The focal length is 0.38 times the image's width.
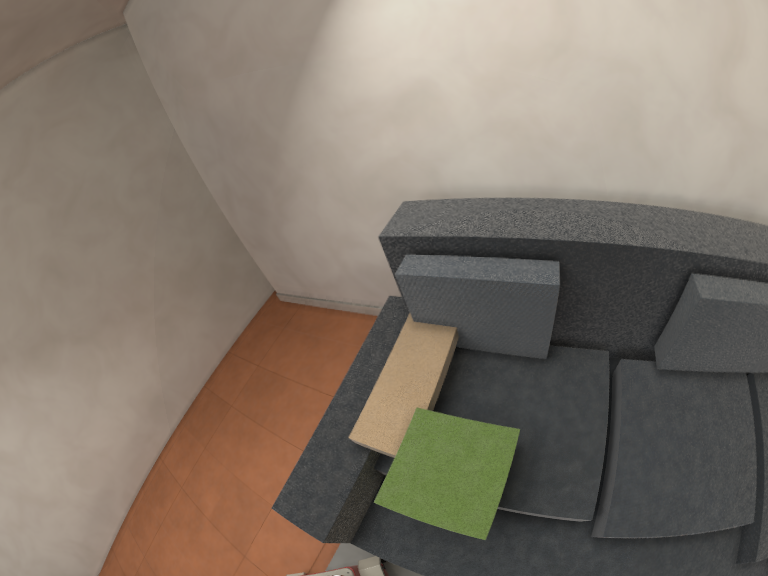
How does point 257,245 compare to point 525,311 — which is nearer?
point 525,311

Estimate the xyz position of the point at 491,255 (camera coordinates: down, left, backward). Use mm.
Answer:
(-101, -333, -863)

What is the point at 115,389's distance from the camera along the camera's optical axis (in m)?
1.438

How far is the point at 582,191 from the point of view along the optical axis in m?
0.916

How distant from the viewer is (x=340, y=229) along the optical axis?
1661mm

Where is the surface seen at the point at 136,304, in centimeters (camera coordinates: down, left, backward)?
(12.2, 183.6, -162.9)

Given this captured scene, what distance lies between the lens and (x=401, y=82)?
3.011ft

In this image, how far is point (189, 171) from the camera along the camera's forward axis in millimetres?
1896

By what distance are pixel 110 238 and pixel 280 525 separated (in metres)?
2.153

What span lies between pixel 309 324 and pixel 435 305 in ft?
5.157

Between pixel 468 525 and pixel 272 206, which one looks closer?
pixel 468 525

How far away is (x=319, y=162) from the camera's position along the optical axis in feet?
4.458

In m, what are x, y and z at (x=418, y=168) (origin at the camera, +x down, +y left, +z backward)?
(-0.512, -0.148, -1.179)

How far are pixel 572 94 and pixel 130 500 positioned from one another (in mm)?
3767

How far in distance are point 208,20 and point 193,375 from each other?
8.389ft

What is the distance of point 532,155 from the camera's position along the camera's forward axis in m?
0.921

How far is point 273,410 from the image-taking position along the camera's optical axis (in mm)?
1783

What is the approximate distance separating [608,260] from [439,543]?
3.345ft

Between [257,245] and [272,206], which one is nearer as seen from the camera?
[272,206]

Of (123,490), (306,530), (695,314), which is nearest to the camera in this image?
(695,314)

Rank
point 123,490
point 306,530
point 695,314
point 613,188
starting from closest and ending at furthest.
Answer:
point 695,314 < point 306,530 < point 613,188 < point 123,490

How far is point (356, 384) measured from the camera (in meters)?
1.028

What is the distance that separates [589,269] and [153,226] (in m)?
2.583
